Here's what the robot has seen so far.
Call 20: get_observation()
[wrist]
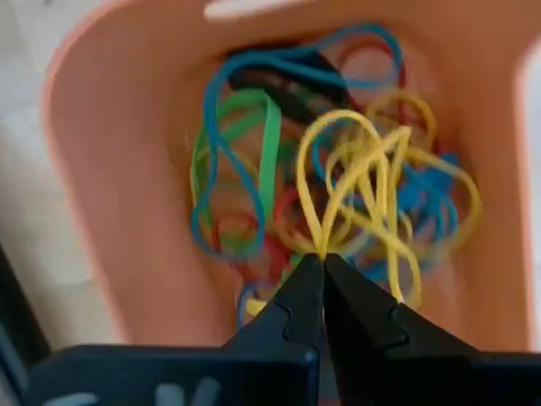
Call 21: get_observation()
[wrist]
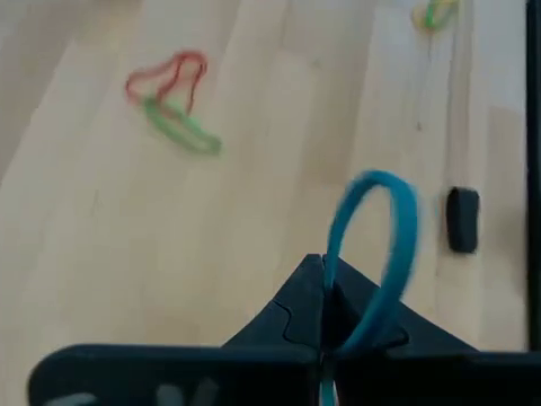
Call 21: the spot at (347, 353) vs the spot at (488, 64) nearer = the spot at (347, 353)
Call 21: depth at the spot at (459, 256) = 33.5 cm
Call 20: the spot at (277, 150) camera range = 15.4 cm
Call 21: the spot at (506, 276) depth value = 33.6 cm
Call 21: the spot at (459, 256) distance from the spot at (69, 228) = 34.1 cm
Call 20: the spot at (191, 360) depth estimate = 3.5 cm
